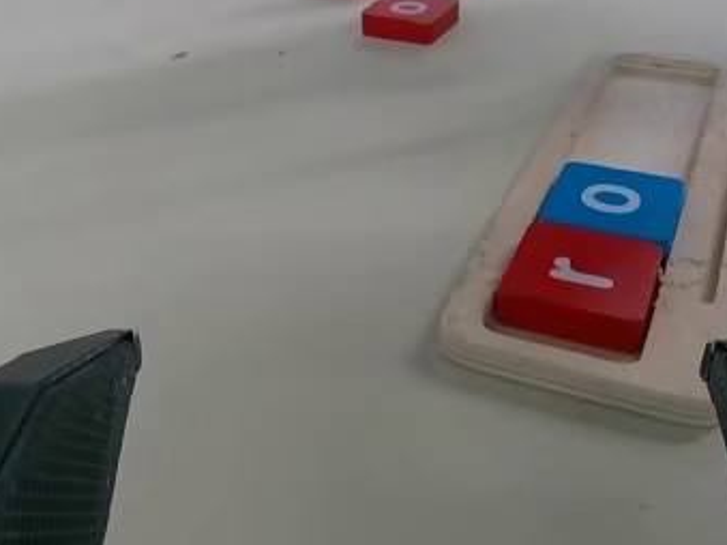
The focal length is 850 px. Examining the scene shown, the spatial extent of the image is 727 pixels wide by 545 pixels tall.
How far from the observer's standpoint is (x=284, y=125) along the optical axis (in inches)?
11.37

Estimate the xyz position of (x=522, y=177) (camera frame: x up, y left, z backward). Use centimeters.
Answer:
(2.6, -4.4, -23.7)

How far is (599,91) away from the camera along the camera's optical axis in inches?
11.22

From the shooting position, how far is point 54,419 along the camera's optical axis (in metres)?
0.075

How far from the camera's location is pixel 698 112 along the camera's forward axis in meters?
0.272

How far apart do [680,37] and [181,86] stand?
7.59 inches

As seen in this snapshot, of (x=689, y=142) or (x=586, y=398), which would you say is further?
(x=689, y=142)

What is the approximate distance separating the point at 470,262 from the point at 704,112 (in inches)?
4.59

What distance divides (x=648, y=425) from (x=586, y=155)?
0.339 ft

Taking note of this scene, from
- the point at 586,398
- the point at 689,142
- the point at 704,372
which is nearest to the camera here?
the point at 704,372

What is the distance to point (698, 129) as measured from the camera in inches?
10.33

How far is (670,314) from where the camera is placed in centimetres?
18.6

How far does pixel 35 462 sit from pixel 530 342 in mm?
127

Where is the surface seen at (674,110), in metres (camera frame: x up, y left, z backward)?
(0.052, -0.100, -0.274)

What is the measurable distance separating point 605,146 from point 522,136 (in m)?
0.029

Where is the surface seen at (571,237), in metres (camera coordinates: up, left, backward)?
(0.008, -0.048, -0.198)

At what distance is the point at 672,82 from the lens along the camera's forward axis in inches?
11.46

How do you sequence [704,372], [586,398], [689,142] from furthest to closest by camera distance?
[689,142], [586,398], [704,372]

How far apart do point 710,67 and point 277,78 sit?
6.07 inches

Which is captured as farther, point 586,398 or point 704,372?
point 586,398

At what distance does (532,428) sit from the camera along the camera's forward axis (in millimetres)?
173

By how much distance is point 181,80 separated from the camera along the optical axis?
1.074ft
